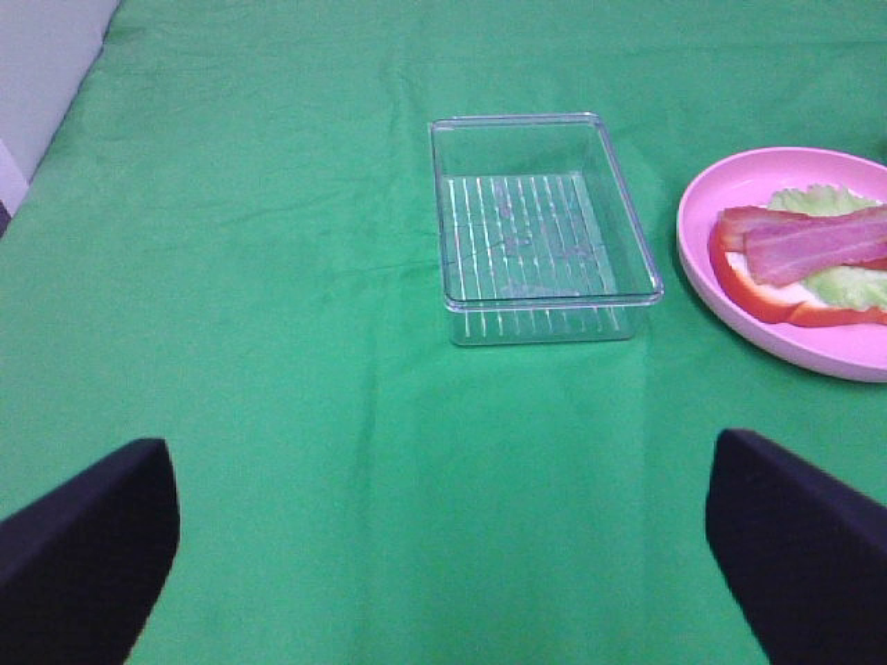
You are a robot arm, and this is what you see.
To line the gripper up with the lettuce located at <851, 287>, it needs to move 270 millimeters right.
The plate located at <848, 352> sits 407 millimeters from the gripper's fingertips.
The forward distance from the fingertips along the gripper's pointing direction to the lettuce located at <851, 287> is 315 millimeters.
